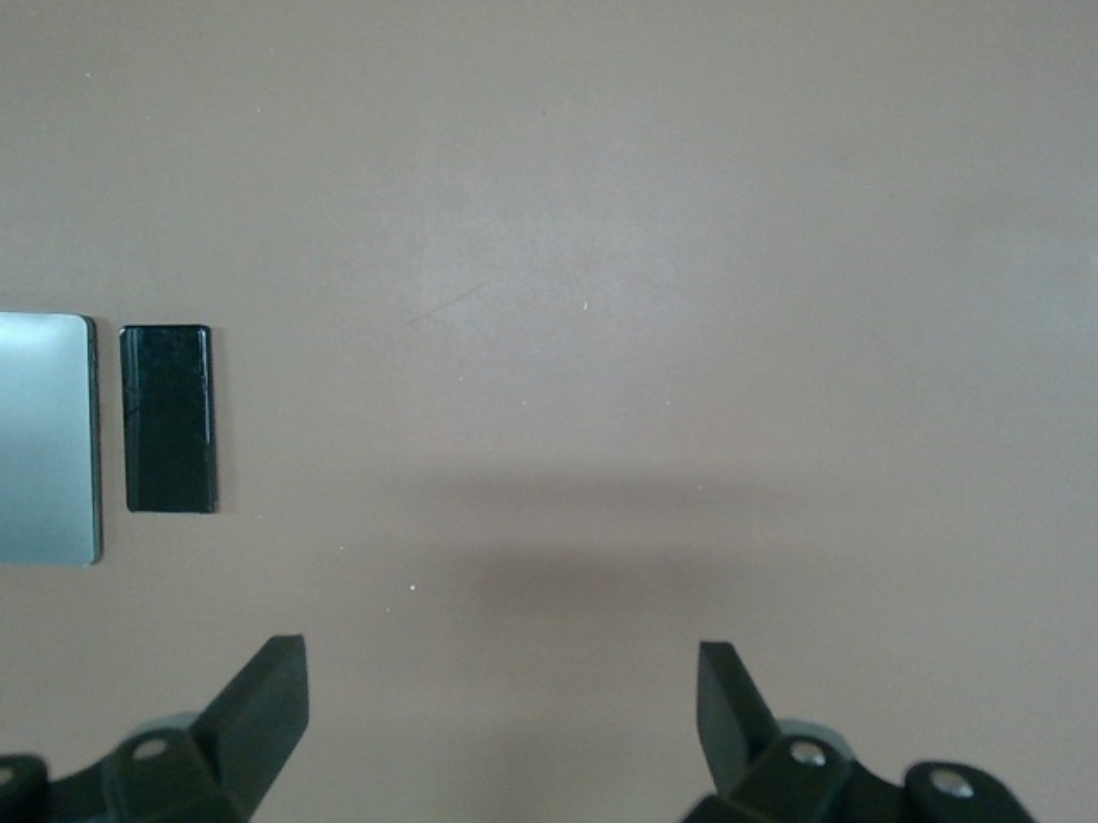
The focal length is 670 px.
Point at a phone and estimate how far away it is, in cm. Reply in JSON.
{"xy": [165, 359], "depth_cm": 54.7}
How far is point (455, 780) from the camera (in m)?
0.58
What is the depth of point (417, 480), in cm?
55.8
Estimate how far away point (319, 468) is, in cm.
55.8
